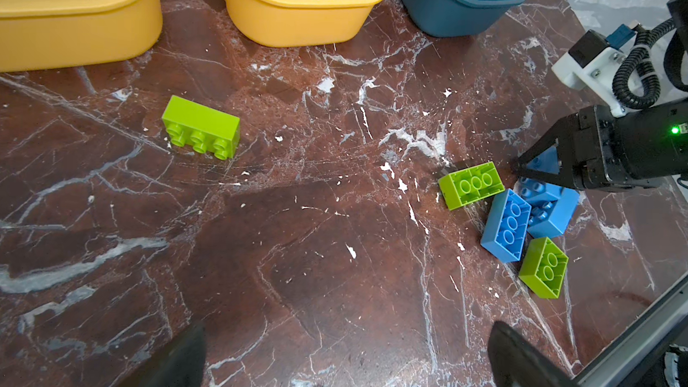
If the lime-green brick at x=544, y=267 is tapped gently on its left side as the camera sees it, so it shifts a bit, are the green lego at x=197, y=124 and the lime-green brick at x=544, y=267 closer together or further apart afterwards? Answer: further apart
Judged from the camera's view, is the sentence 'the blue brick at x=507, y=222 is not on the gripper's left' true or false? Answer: true
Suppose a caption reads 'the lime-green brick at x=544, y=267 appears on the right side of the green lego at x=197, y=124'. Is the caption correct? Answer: yes
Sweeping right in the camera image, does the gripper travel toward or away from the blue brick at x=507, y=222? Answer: toward
